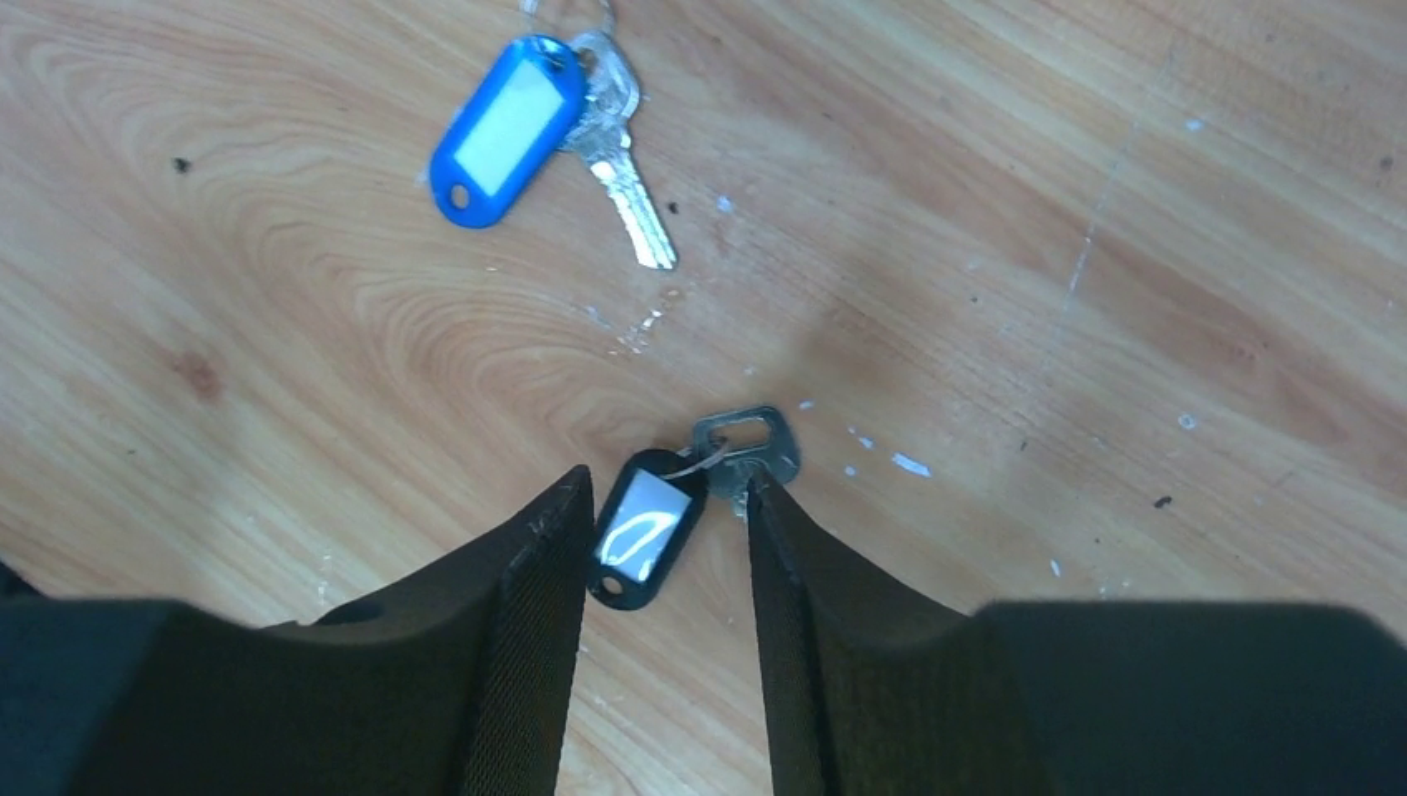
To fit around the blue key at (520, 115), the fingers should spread 0.022 meters.
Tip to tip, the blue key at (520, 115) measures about 0.049 meters.
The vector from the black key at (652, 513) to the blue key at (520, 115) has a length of 0.096 meters.
